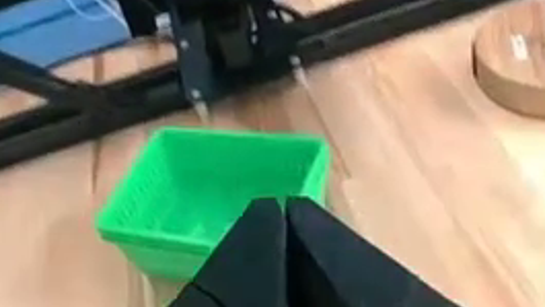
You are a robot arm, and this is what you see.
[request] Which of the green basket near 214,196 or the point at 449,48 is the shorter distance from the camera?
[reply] The green basket near 214,196
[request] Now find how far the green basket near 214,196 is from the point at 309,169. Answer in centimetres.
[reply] 11.7 centimetres
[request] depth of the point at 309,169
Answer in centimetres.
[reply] 48.6 centimetres
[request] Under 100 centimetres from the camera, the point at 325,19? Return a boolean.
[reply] True
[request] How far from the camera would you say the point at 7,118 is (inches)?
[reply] 29.6 inches
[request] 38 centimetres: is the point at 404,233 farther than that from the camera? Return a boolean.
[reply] True
